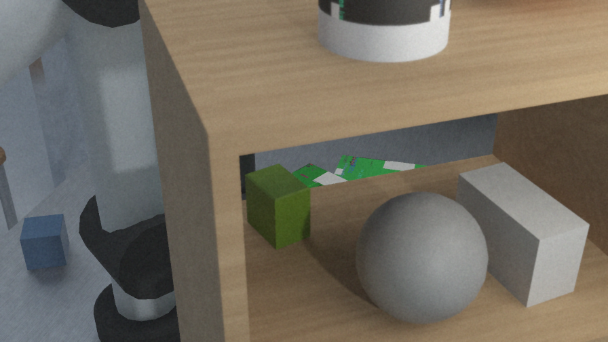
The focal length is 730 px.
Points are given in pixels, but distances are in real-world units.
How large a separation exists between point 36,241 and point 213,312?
25.67 inches

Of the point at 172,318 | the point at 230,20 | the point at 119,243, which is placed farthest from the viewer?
the point at 172,318

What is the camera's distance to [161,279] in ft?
2.438

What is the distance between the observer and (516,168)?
1.650ft

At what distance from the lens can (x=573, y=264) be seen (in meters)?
0.387

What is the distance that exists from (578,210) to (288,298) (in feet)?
0.617

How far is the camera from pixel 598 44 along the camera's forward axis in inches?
12.06

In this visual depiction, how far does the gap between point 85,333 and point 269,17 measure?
0.585 metres

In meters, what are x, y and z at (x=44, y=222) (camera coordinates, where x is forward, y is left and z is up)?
(0.915, 0.326, -0.065)

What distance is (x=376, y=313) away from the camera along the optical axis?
385 millimetres

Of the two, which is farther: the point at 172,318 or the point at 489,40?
the point at 172,318

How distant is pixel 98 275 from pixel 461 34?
69.2cm

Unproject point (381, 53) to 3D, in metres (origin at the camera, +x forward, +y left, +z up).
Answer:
(0.289, -0.031, 0.047)

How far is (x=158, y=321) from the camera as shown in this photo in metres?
0.778

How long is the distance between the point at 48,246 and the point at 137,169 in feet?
0.915

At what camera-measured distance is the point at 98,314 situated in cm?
78.8

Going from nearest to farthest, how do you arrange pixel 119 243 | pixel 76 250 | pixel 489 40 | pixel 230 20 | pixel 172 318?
pixel 489 40, pixel 230 20, pixel 119 243, pixel 172 318, pixel 76 250

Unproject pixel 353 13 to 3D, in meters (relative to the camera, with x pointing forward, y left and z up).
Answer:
(0.285, -0.019, 0.062)

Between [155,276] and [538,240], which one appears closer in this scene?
[538,240]

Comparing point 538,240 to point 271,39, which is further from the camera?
point 538,240

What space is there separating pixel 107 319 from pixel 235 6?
0.523 metres

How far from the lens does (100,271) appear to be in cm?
90.7

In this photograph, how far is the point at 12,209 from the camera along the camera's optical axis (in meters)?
1.887
